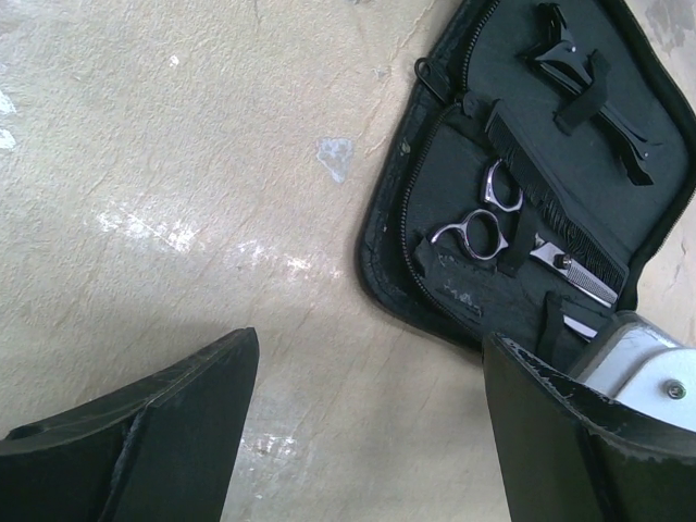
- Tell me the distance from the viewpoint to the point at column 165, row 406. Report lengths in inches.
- ~3.6 inches
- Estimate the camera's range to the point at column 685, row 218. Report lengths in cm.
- ~36.7 centimeters
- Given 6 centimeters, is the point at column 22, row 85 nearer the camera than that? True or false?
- False
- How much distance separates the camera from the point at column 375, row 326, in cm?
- ~19.6 centimeters
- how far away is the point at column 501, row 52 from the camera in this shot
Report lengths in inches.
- ~8.4 inches
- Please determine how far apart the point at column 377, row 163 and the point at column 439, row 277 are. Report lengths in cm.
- ~5.6 centimeters
